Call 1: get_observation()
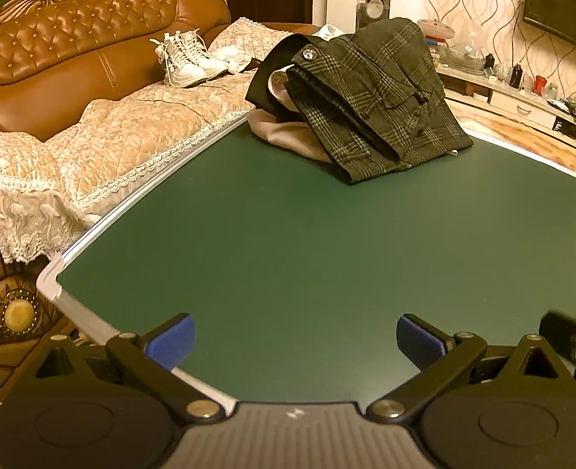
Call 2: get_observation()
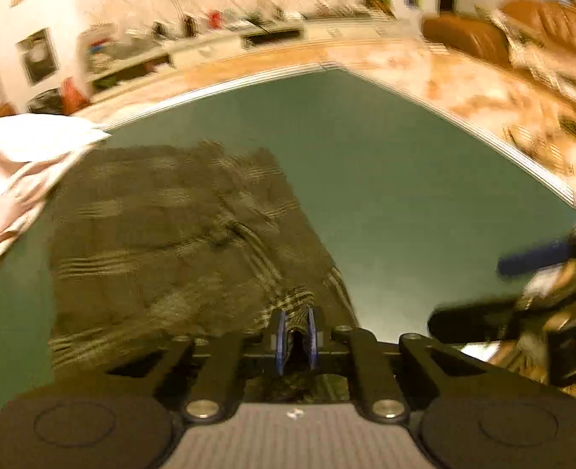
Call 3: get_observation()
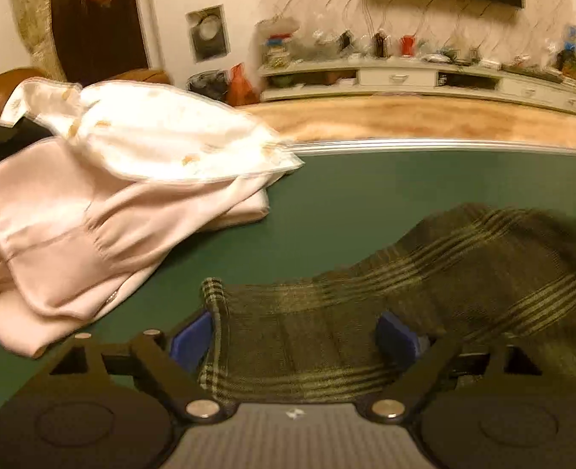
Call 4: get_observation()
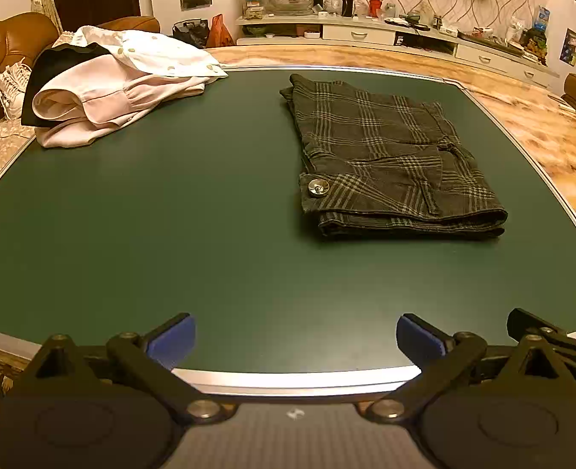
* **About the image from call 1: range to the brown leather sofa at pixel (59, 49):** 81.7 cm.
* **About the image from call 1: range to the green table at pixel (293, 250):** 29.1 cm.
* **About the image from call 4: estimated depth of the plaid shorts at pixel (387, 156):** 30.6 cm.
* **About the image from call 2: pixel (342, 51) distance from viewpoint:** 61.2 cm.
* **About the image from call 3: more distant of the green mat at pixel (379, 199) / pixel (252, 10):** Pixel (252, 10).
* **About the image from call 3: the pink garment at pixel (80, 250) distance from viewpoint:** 17.7 cm.
